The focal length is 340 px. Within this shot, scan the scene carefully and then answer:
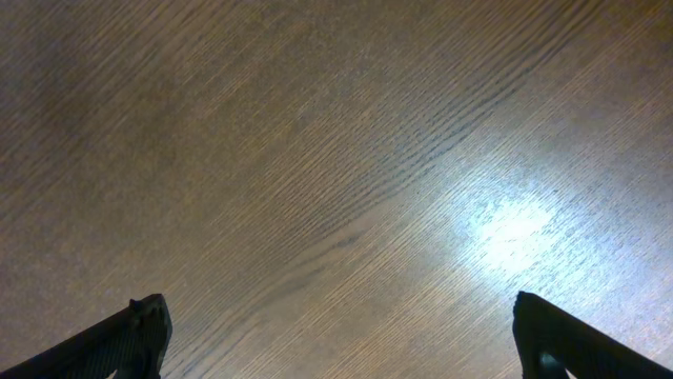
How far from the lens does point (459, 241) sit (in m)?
0.27

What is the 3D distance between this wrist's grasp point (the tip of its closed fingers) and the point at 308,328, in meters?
0.18

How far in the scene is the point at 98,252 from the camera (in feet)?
0.77

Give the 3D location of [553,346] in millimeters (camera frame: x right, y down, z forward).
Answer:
(50, 36, 77)

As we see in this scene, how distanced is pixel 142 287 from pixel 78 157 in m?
0.10

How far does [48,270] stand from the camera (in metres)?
0.23

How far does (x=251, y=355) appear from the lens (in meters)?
0.26

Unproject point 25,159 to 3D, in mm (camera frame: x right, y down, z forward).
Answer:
(-198, -18, 217)

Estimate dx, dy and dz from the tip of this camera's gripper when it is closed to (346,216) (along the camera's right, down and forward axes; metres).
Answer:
(0.010, -0.014, 0.155)

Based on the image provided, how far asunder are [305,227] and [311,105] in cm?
8.6

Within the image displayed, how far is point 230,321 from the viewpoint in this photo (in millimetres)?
255

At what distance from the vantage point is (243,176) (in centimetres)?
23.6

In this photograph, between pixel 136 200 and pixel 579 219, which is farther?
pixel 579 219

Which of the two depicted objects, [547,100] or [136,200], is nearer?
[136,200]

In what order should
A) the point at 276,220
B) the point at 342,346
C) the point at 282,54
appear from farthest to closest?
the point at 342,346 → the point at 276,220 → the point at 282,54

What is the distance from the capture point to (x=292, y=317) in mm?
260

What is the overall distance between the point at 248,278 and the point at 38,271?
141mm

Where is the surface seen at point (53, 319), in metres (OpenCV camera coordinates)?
(-0.198, 0.093, 0.239)

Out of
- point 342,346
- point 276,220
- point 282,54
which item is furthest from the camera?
point 342,346

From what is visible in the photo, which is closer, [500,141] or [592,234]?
[500,141]

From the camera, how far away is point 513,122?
25.2cm

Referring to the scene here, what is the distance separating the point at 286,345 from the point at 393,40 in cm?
23.8

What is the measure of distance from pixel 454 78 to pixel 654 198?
0.20m

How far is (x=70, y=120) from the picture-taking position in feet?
0.71

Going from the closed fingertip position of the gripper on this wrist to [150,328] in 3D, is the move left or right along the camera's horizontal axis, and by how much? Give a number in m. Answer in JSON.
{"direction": "left", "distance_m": 0.046}

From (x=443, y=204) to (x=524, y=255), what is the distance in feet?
0.28

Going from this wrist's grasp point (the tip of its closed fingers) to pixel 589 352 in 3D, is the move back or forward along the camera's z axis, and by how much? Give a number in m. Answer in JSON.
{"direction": "back", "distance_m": 0.027}
